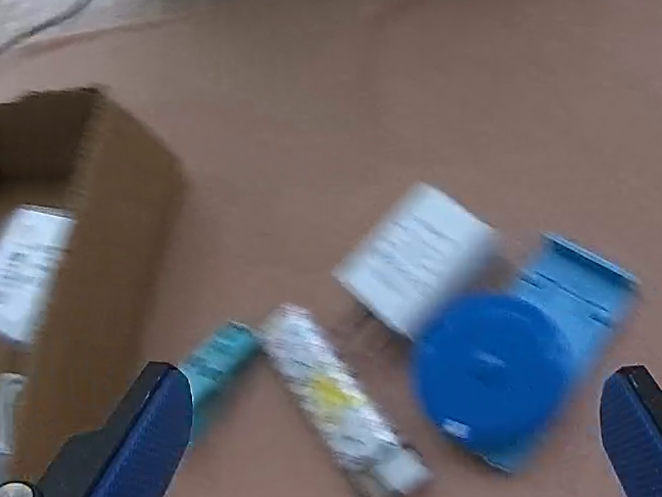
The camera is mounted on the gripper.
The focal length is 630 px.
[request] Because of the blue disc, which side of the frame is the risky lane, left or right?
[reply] right
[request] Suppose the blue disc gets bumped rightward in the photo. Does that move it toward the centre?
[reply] no
